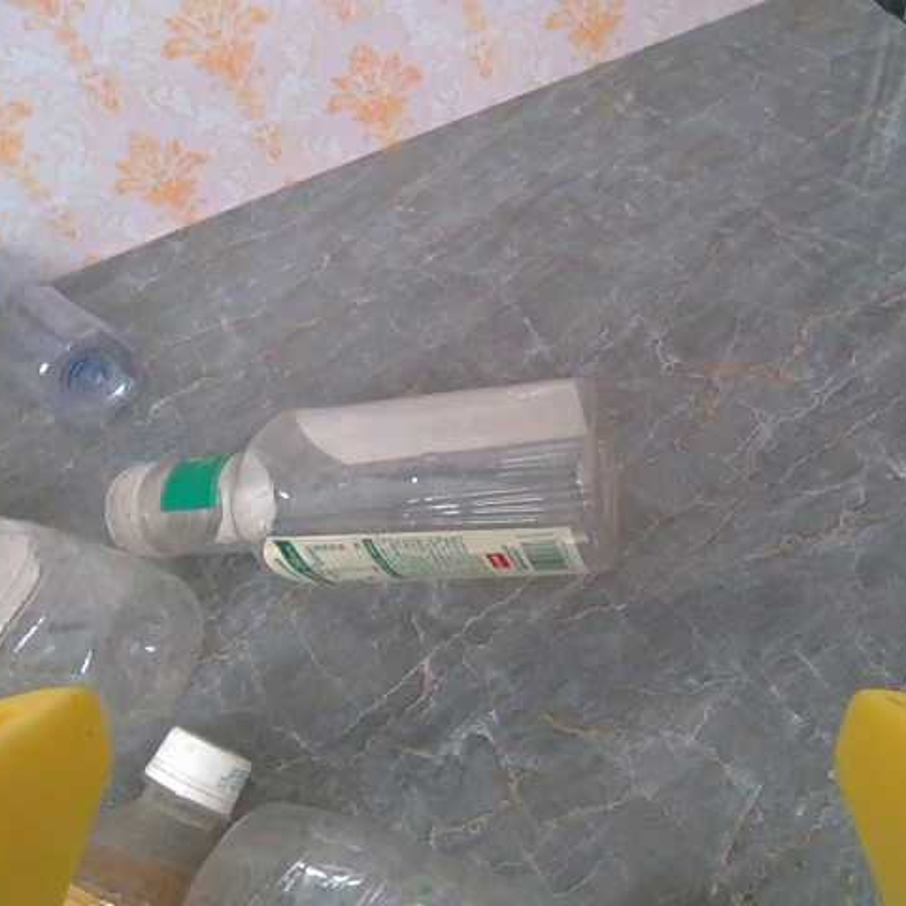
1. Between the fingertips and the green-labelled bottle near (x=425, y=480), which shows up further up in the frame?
the green-labelled bottle near (x=425, y=480)
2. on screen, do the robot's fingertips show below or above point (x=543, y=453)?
below
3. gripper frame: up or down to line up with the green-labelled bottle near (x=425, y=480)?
down
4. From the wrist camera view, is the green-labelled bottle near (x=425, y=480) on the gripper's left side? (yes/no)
yes
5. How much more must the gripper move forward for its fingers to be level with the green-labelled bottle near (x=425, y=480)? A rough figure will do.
around 15 cm
